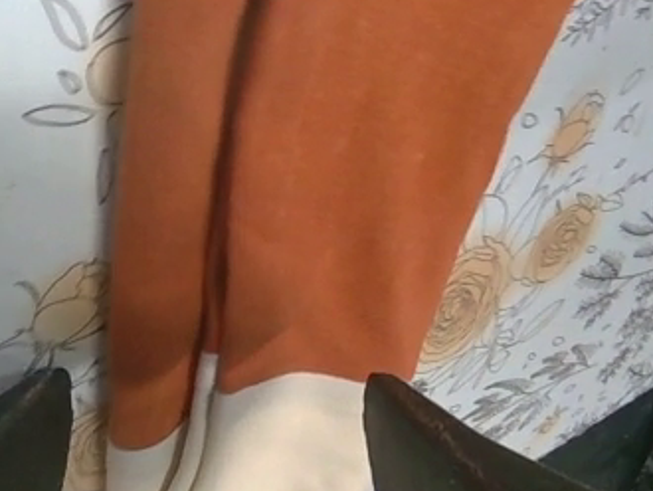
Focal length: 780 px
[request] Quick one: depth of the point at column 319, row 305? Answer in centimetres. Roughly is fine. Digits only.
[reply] 16
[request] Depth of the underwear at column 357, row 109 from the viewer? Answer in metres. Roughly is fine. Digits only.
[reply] 0.14
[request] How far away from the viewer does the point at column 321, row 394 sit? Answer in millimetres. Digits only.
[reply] 181
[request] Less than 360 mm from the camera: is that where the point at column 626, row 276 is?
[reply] yes
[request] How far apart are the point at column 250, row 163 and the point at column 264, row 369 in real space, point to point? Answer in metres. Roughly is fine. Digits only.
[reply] 0.05
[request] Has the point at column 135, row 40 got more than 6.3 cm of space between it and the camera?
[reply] yes
